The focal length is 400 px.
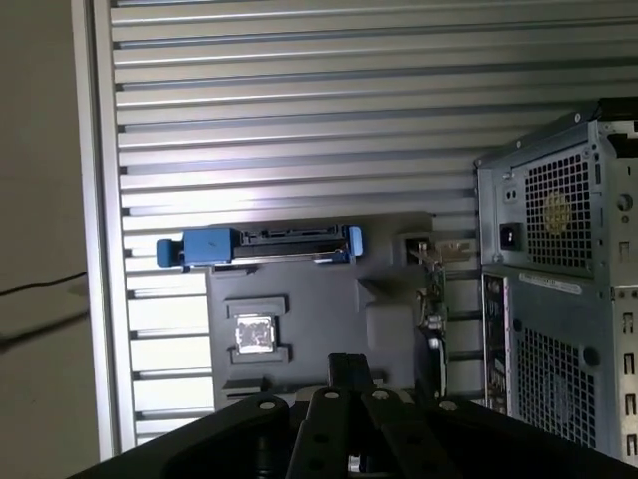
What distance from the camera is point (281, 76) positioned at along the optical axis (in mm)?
377

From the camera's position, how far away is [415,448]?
0.083 m

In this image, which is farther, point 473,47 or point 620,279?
point 473,47

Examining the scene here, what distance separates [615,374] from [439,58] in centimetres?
30.1

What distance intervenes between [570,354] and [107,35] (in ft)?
1.528

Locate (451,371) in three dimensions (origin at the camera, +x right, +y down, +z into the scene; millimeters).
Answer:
(129, 128, 380)

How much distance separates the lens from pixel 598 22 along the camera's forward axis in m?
0.375

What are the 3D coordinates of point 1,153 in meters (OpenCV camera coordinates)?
(-0.956, -0.259, 1.181)

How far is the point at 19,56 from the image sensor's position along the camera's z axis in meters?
1.177

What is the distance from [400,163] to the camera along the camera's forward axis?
1.242ft

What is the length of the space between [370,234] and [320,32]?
19.8 centimetres

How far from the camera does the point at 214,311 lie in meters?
0.371

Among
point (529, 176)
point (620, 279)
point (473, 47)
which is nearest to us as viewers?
point (620, 279)

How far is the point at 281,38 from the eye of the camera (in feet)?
1.237

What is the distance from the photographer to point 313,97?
0.378m

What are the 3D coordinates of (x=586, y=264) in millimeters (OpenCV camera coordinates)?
(169, 16, 246)

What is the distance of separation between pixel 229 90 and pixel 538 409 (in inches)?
14.75

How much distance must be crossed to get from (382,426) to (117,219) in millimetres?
357

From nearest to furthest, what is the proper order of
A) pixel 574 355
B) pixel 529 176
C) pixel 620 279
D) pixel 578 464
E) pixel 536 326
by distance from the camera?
1. pixel 578 464
2. pixel 620 279
3. pixel 574 355
4. pixel 536 326
5. pixel 529 176

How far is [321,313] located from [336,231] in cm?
16.5

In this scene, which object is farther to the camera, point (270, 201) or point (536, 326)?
point (270, 201)

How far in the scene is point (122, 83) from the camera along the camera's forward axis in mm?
377

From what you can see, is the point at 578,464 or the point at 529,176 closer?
the point at 578,464
